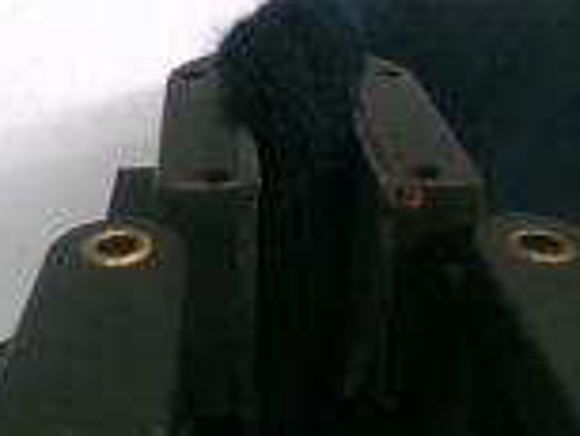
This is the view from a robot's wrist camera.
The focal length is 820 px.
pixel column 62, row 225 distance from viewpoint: 5in.
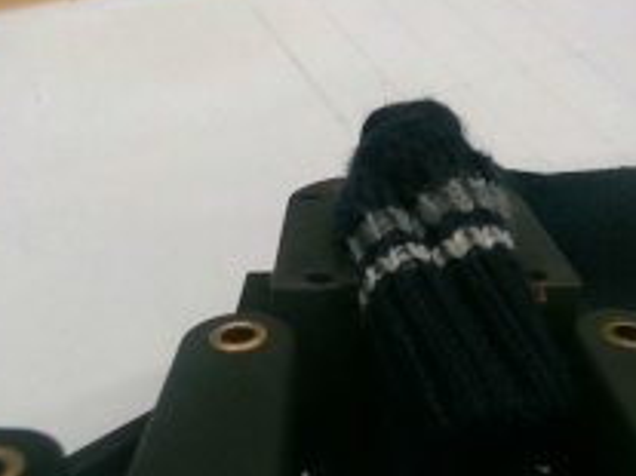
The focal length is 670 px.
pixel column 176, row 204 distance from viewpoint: 9in.
